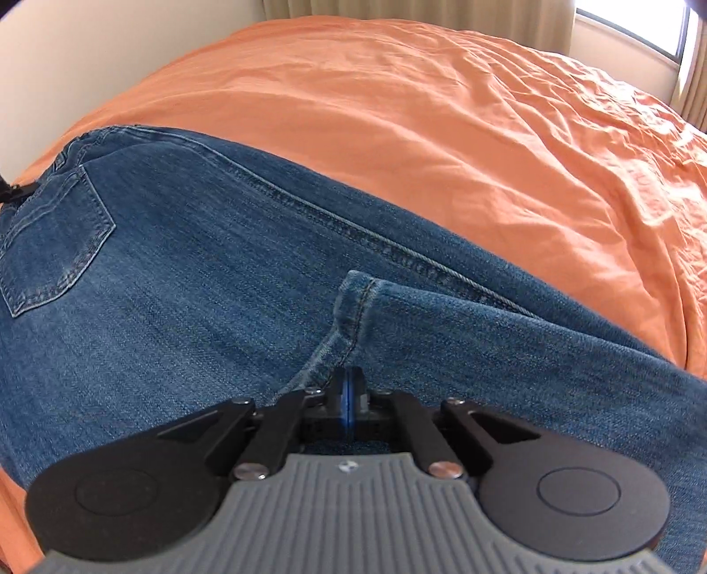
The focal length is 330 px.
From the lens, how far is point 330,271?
17.6 centimetres

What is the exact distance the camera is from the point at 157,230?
20.6 cm

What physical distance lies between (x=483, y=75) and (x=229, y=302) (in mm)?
420

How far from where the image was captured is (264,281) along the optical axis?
176mm

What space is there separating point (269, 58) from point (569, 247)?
0.494 m

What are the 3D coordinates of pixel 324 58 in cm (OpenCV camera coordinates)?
(-3.7, -35.5, 39.5)

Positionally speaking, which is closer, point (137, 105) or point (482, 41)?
point (137, 105)

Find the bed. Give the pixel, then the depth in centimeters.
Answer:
[442, 111], 26.8 centimeters

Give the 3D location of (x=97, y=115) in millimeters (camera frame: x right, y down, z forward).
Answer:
(-440, -319, 383)

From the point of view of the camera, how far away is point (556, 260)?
6.74 inches

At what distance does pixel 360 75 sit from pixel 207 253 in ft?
0.962

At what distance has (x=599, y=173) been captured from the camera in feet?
0.718

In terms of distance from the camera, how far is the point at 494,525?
0.040m

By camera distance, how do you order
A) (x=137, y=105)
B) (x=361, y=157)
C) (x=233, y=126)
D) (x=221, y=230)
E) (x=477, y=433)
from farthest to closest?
(x=137, y=105)
(x=233, y=126)
(x=361, y=157)
(x=221, y=230)
(x=477, y=433)

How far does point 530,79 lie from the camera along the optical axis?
36.1 cm

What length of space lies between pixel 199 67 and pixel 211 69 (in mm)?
59

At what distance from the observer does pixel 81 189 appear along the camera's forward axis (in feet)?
0.770

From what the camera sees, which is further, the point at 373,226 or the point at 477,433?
the point at 373,226

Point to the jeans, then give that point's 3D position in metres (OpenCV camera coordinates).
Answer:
(199,274), at (-0.090, -0.014, 0.183)
